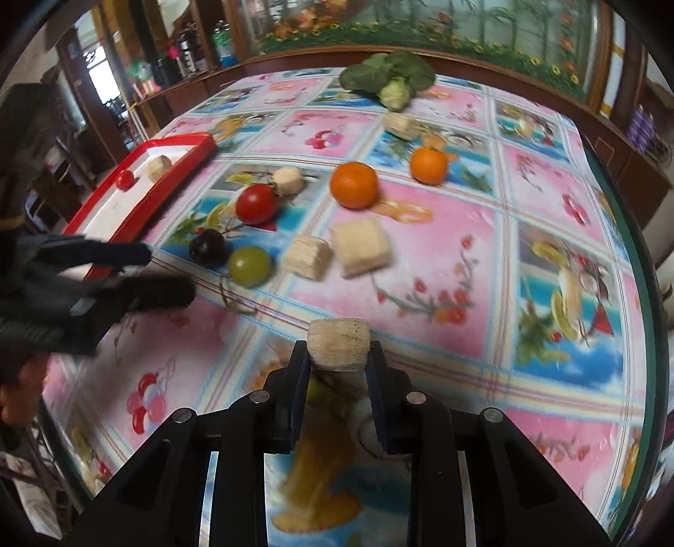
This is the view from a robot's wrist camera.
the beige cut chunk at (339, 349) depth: 10.7cm
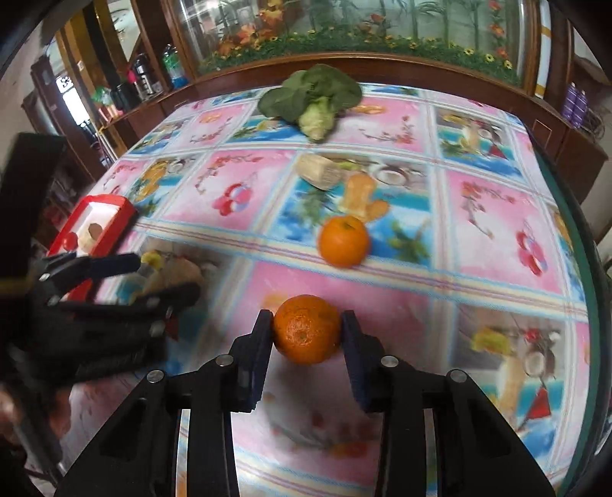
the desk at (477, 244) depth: 14.7cm
